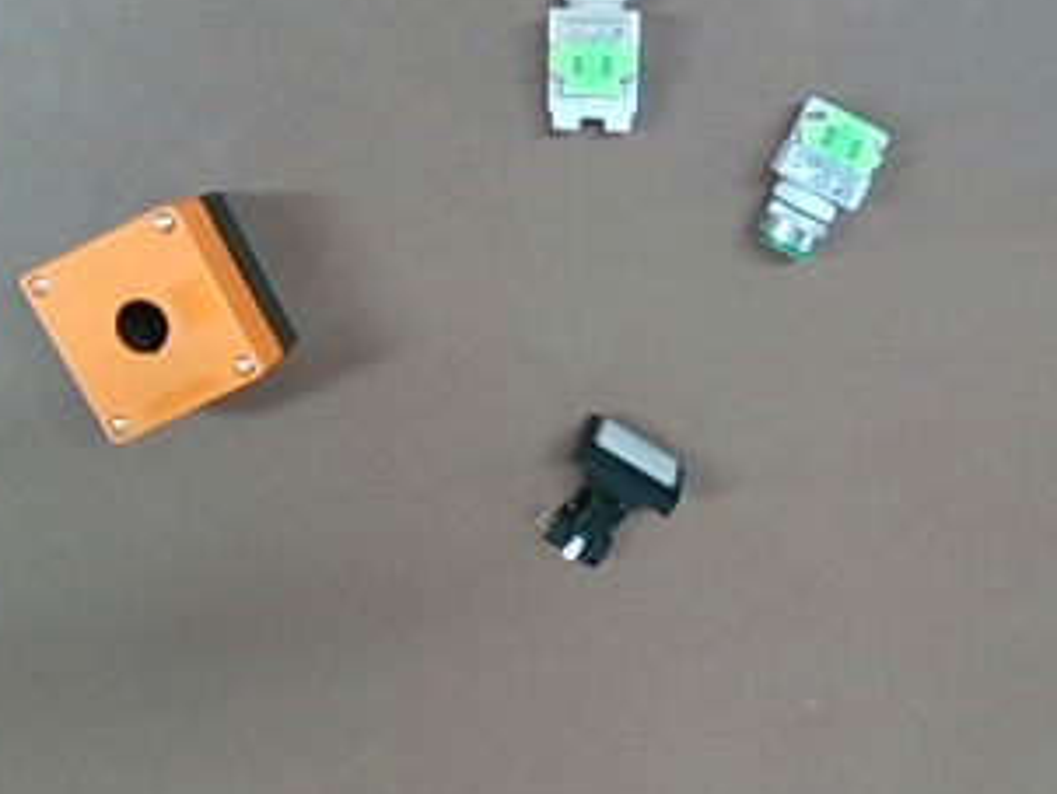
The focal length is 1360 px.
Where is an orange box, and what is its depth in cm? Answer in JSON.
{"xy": [166, 320], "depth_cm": 54.4}
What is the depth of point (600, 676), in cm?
64.2
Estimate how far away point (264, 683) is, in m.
0.641
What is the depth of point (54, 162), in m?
0.584
